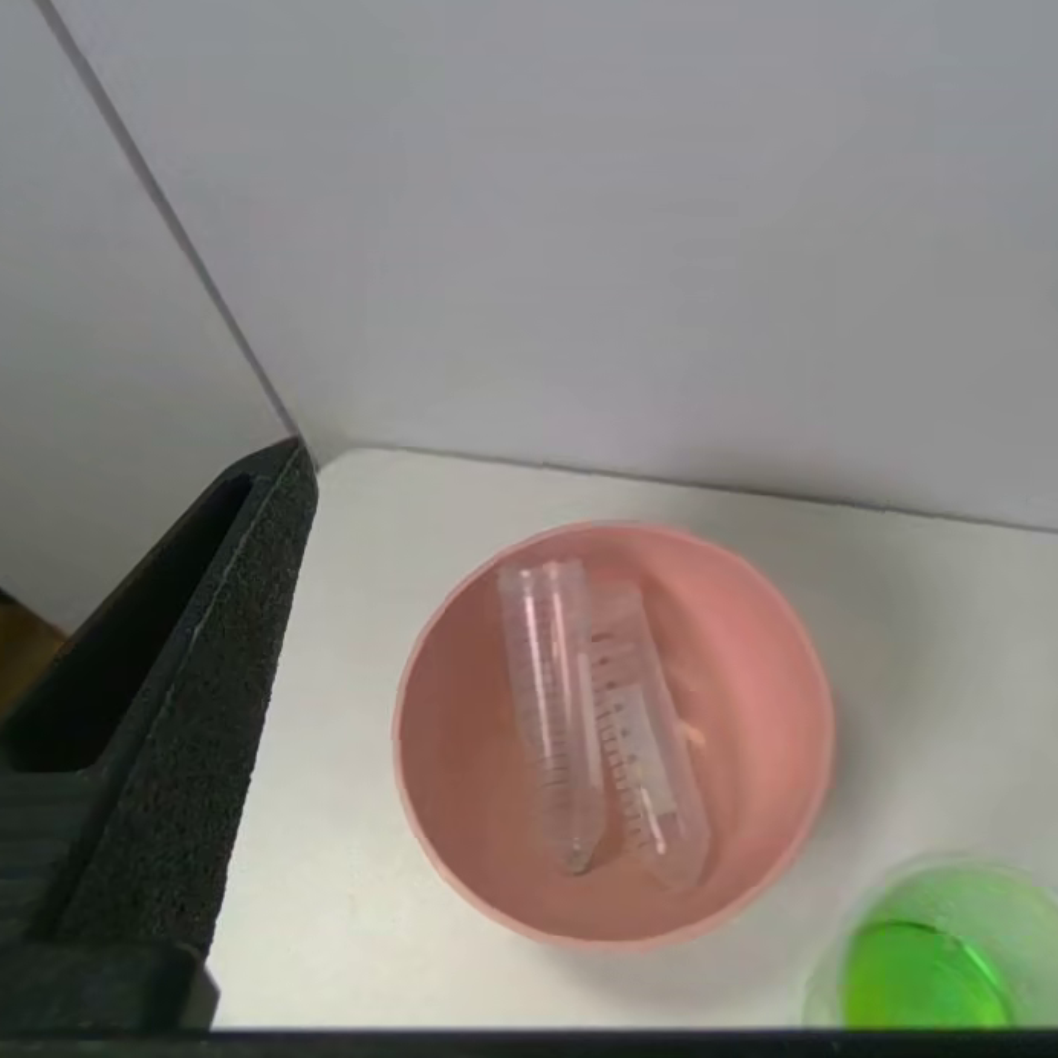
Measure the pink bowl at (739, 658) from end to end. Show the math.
Actual size ≈ 14.9 cm
Edge pixels: (395, 734), (834, 734)
Size in the image = 834 - 395 = 439 px
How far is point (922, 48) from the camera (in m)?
0.251
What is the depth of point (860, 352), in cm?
36.0
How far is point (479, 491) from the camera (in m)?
0.470
